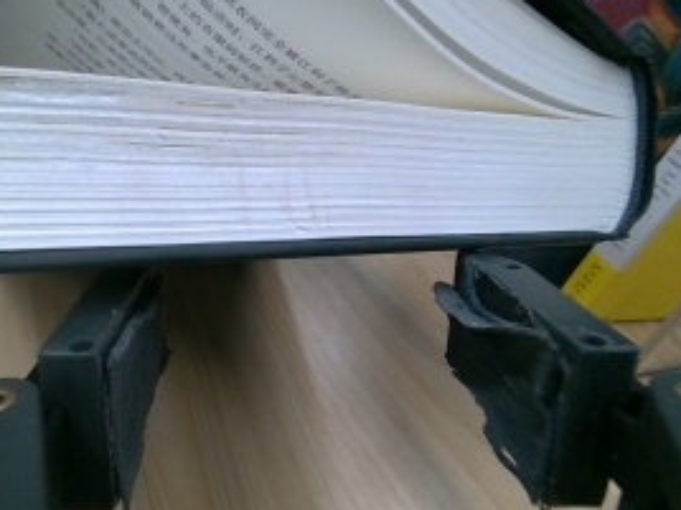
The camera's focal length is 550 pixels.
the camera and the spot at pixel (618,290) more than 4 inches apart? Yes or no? Yes.
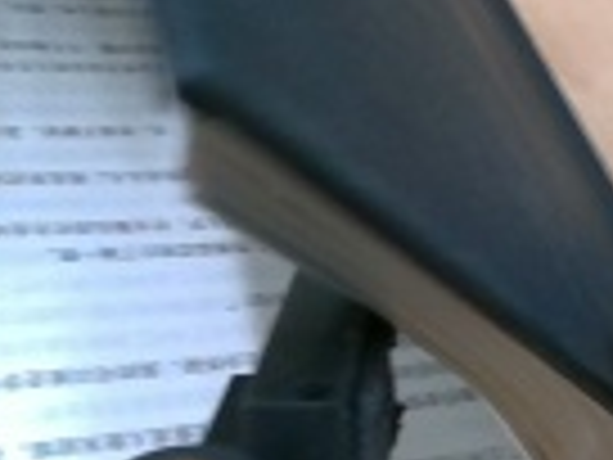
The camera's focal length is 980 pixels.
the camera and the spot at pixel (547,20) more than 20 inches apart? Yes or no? No.
